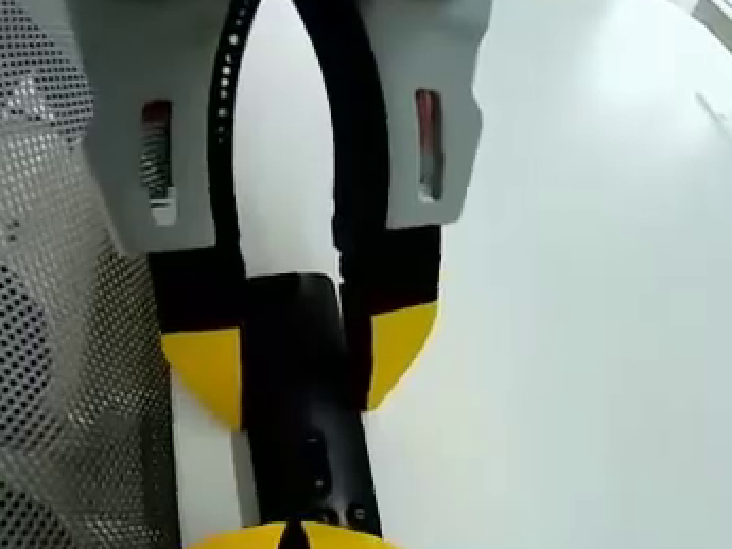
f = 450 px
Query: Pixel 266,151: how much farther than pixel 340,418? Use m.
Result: 0.066 m
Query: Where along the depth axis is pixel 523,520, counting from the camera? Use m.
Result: 0.142 m
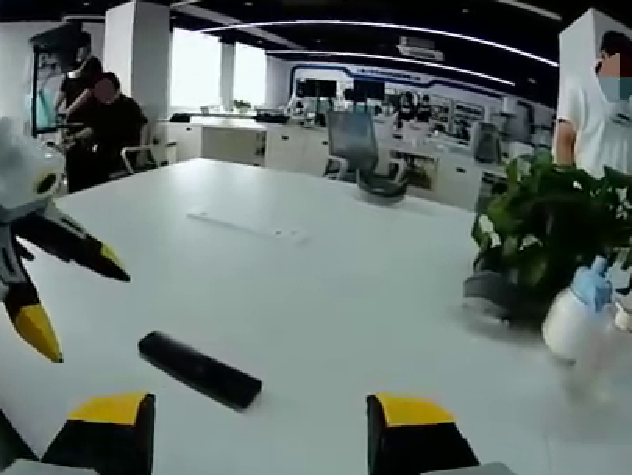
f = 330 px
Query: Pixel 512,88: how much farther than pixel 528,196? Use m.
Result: 4.184 m
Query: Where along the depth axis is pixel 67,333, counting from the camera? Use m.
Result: 0.323 m
